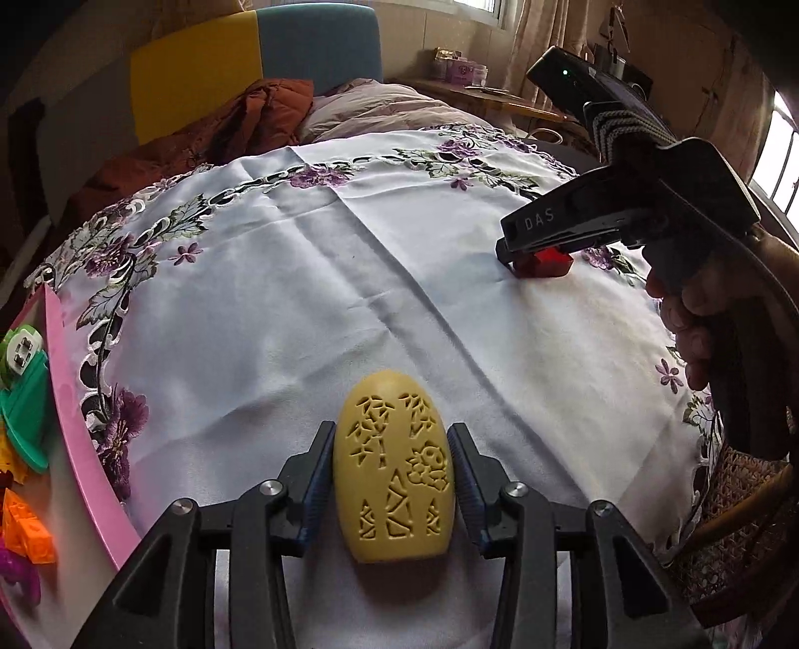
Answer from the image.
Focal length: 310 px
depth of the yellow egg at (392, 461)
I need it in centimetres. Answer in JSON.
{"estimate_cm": 9.3}
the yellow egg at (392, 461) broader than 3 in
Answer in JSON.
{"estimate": false}
